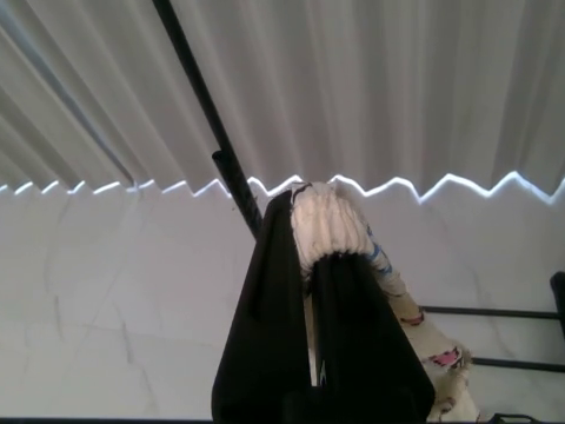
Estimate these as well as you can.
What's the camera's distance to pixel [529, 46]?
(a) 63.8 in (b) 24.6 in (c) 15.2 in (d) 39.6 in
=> d
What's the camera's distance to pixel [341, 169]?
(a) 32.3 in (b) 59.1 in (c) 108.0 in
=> b
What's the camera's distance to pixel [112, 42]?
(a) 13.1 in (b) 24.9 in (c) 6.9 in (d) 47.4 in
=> d
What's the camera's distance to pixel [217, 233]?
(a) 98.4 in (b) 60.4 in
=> b
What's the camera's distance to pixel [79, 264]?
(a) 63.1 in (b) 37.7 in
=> a
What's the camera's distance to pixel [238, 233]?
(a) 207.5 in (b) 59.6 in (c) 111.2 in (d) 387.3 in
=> b
